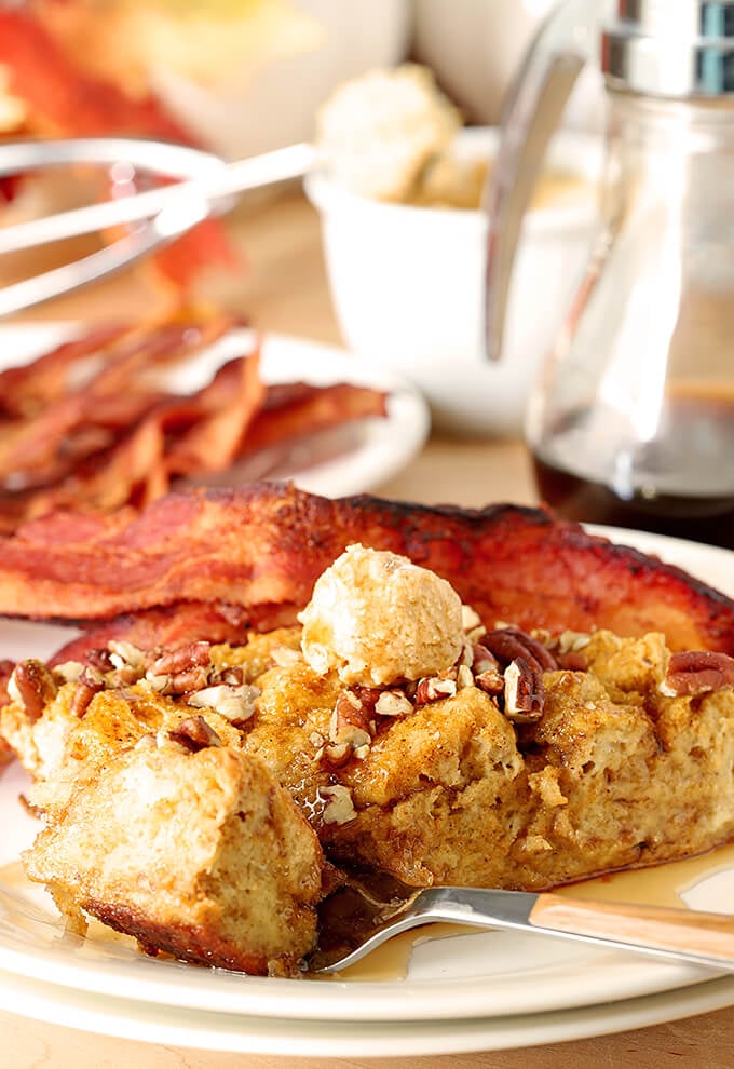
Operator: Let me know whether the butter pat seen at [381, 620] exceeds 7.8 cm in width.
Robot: No
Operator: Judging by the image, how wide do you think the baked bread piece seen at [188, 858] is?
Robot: 5.3 cm
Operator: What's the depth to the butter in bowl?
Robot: 76.4 cm
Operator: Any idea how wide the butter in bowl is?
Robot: 9.8 cm
